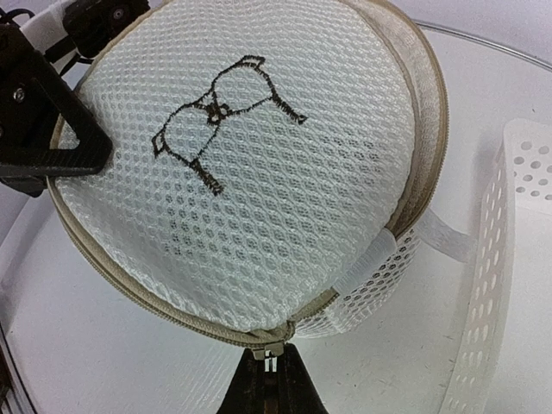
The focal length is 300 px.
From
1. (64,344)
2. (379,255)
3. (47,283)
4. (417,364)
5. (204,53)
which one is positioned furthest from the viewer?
(47,283)

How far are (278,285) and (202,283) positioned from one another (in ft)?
0.077

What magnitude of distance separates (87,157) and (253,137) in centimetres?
7.0

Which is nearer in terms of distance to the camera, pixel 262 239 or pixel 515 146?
pixel 262 239

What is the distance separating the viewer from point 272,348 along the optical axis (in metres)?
0.080

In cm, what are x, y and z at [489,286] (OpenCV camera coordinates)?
(12.7, 4.6, 13.5)

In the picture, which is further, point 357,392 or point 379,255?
point 357,392

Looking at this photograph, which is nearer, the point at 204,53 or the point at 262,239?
the point at 262,239

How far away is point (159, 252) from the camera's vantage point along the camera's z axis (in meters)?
0.092

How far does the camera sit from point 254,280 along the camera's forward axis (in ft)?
0.278

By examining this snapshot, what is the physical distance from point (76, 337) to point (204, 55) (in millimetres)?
316

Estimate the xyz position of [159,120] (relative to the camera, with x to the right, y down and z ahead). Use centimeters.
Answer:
(-4.4, -3.4, 10.8)

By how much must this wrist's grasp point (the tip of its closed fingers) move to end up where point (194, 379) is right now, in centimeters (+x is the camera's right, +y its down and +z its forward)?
(-6.2, 8.8, 11.4)

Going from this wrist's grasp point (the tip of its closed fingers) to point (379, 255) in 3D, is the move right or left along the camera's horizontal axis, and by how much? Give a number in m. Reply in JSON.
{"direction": "right", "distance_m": 0.032}

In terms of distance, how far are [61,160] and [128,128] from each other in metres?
0.033

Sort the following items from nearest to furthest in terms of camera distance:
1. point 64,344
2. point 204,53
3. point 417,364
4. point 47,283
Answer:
point 204,53 → point 417,364 → point 64,344 → point 47,283

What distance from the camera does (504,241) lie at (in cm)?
12.5

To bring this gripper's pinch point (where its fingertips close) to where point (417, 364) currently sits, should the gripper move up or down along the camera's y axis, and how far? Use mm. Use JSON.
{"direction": "down", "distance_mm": 57}

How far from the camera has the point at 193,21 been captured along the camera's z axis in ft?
0.391

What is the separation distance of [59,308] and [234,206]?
33.6 centimetres

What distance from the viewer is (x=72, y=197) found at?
0.102 meters

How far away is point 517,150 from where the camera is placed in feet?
0.491

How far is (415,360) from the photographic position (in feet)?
0.558

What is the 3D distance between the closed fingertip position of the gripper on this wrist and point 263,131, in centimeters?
7.7

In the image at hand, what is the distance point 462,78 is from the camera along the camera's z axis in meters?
0.266

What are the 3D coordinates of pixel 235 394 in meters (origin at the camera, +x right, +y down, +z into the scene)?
(-0.009, 0.047, 0.064)

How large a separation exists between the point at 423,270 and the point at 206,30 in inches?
8.18
